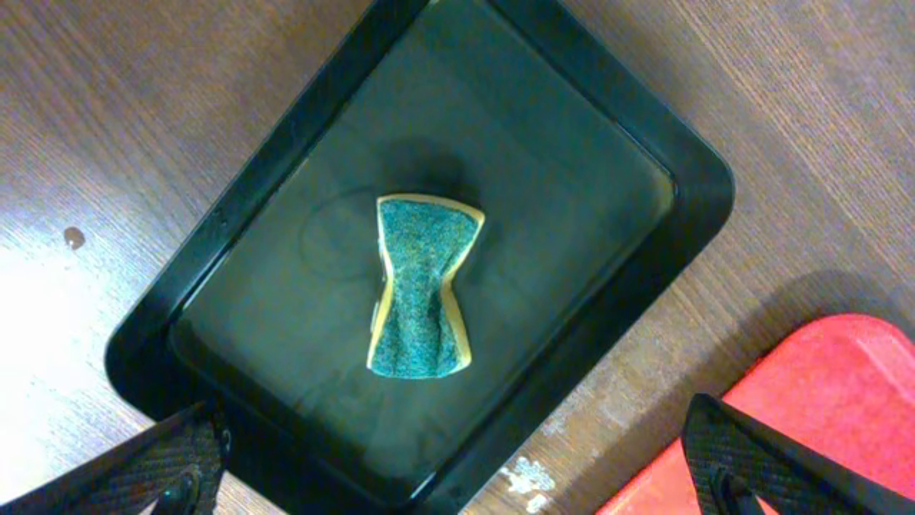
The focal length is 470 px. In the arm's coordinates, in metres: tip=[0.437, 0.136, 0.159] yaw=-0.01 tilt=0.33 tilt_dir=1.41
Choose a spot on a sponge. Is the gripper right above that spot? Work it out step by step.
Sponge: at (431, 226)
Going straight down, the gripper lands at: (442, 288)
Offset right in the image: about -0.005 m
Offset up in the image: about 0.032 m
Image right, in the arm's axes = (cos(yaw), sin(yaw)) = (cos(-0.01), sin(-0.01)) = (1.000, -0.010)
Image up, in the arm's axes = (-sin(yaw), cos(yaw)) = (0.010, 1.000)
Move = offset right * image right + offset up * image up = -0.005 * (1.000, -0.010) + 0.032 * (0.010, 1.000) = (-0.005, 0.032) m
Goal = tip + move = (0.437, 0.136) + (-0.005, 0.032) = (0.432, 0.168) m
Distance to move = sqrt((-0.005)^2 + 0.032^2) = 0.032 m
Lined up (within 0.02 m)? 0.032 >= 0.02, so no
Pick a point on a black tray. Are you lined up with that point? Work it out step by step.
Black tray: at (472, 106)
Going straight down, the gripper lands at: (442, 288)
Offset right in the image: about 0.016 m
Offset up in the image: about 0.094 m
Image right, in the arm's axes = (cos(yaw), sin(yaw)) = (cos(-0.01), sin(-0.01)) = (1.000, -0.010)
Image up, in the arm's axes = (-sin(yaw), cos(yaw)) = (0.010, 1.000)
Move = offset right * image right + offset up * image up = 0.016 * (1.000, -0.010) + 0.094 * (0.010, 1.000) = (0.017, 0.094) m
Goal = tip + move = (0.437, 0.136) + (0.017, 0.094) = (0.454, 0.230) m
Distance to move = sqrt(0.017^2 + 0.094^2) = 0.096 m
Lined up (within 0.02 m)? 0.096 >= 0.02, so no
